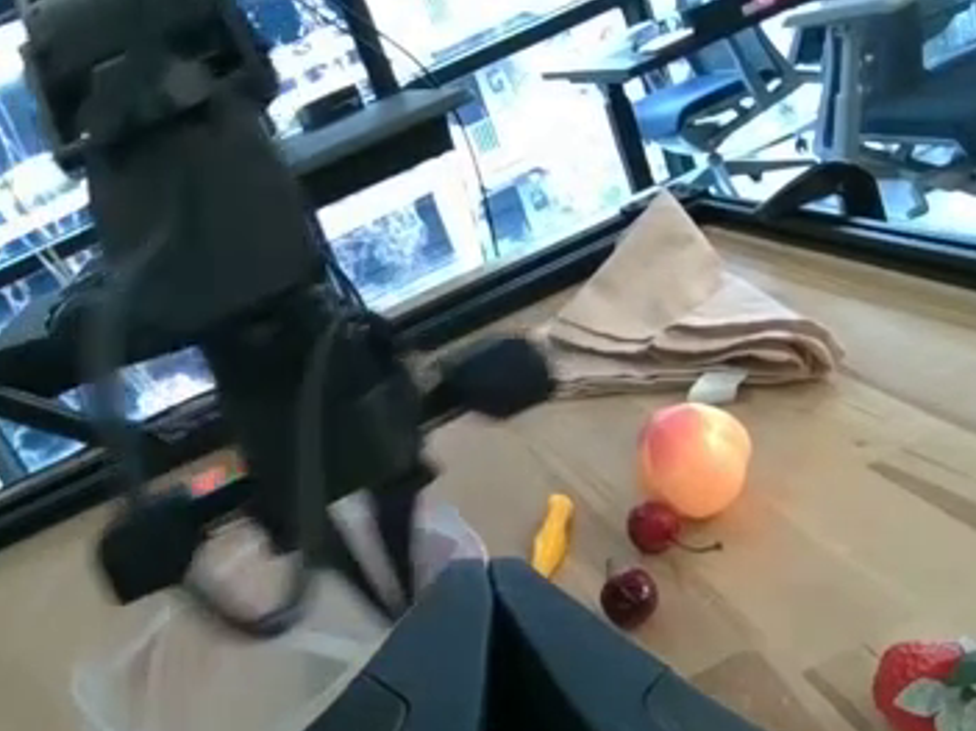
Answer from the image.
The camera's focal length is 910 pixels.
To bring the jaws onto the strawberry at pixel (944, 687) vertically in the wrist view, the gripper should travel 0.10 m down.
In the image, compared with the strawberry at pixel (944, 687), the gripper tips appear higher.
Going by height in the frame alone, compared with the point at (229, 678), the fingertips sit higher.
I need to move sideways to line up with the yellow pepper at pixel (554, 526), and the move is 0.06 m to the right.
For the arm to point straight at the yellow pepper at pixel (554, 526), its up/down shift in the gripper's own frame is 0.13 m down.
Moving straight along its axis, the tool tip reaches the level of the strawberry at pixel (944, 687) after 0.11 m.
